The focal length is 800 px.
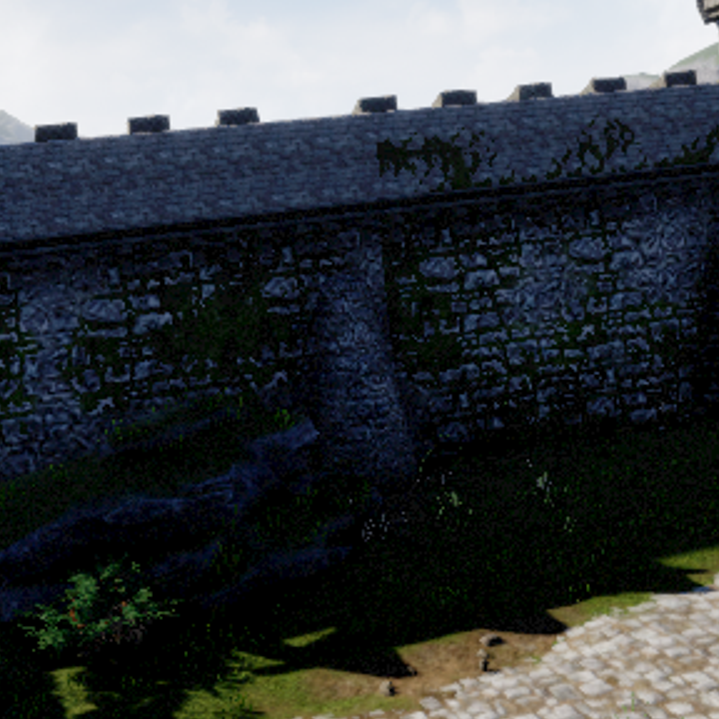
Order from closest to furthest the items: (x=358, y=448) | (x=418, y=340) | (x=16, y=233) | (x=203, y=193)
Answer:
(x=16, y=233), (x=203, y=193), (x=358, y=448), (x=418, y=340)

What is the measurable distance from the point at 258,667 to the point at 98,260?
37.6 feet

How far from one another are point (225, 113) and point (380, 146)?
586 centimetres

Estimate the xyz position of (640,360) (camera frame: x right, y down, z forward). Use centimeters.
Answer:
(862, -26, 2745)

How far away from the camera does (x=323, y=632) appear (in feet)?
51.2

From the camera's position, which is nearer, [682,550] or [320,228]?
[682,550]

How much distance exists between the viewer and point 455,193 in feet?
78.1

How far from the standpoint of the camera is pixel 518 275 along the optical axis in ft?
83.8

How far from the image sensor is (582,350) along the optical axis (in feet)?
87.6

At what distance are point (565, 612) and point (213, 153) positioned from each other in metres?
13.6

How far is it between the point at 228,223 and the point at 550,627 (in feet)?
40.7

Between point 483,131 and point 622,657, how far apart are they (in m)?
14.8

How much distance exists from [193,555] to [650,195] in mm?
18568

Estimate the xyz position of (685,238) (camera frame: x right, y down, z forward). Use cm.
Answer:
(1020, -415, 2740)

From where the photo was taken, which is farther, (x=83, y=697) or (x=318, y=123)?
(x=318, y=123)

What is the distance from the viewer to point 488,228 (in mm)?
24766

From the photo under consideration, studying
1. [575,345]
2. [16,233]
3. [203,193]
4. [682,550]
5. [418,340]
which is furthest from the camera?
[575,345]

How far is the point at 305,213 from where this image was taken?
73.5ft

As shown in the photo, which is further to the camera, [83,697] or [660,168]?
[660,168]

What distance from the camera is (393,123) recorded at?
2287 centimetres

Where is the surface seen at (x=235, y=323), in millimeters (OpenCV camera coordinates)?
(-3587, -1135, 22660)

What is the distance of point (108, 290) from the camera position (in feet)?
69.7

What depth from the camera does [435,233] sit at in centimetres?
2438
